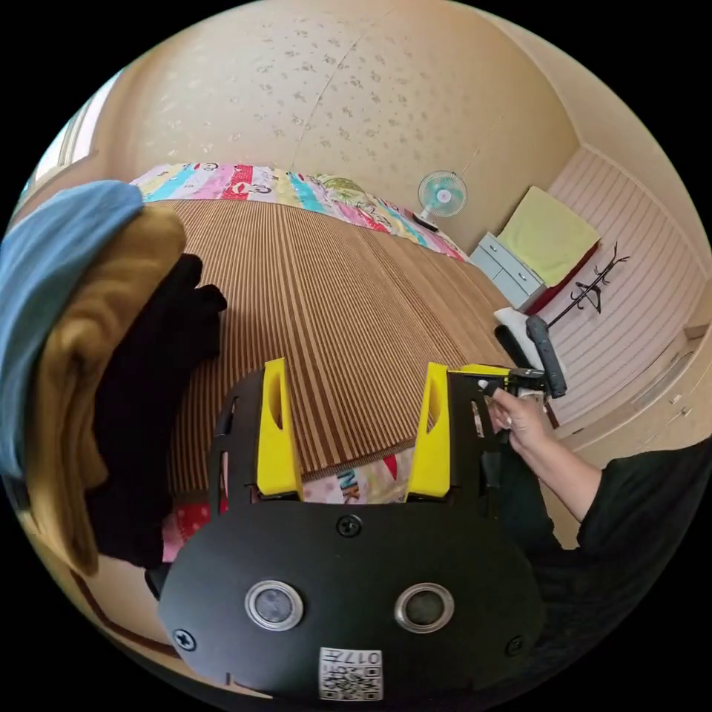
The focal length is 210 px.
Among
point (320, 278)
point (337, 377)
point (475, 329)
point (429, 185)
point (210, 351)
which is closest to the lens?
point (210, 351)

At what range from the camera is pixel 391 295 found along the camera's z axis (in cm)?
62.3

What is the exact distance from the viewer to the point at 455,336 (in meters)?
0.650

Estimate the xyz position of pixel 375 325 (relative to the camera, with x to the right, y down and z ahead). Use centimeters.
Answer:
(4.0, -9.2, 49.6)

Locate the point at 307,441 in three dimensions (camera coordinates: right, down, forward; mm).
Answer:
(-73, 110, 280)

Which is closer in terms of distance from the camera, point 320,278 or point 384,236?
point 320,278

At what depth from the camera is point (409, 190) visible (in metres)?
1.607

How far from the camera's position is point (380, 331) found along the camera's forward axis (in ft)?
1.611

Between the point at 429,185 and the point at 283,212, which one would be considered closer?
the point at 283,212

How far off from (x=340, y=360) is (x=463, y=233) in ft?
9.399

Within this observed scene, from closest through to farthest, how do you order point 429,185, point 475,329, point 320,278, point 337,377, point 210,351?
point 210,351, point 337,377, point 320,278, point 475,329, point 429,185

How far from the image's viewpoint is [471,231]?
2.206m

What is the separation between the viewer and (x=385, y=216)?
1276mm

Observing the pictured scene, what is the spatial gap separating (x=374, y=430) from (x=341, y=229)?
843 mm

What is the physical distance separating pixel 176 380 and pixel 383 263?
2.460 feet

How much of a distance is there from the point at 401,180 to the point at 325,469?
2.298 metres

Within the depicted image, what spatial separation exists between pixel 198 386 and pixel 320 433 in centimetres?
20.0

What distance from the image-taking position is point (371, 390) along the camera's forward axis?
1.255 ft

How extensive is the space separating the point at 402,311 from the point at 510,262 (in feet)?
8.538

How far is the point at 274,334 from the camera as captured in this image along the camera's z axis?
36.5 centimetres

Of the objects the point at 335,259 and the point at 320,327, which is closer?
the point at 320,327

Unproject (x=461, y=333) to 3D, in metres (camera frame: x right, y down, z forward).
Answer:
(0.363, -0.109, 0.683)

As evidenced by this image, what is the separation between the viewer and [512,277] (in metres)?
2.075
